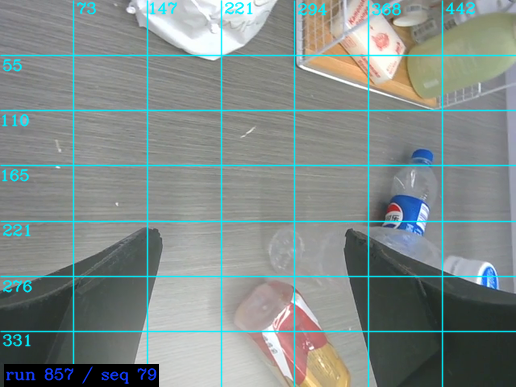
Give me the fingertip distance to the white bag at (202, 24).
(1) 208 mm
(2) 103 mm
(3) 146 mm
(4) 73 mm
1
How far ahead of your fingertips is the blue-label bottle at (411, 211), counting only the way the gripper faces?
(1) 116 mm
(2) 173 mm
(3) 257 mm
2
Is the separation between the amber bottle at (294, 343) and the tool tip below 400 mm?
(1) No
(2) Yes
2
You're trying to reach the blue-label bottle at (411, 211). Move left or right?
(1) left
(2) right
2
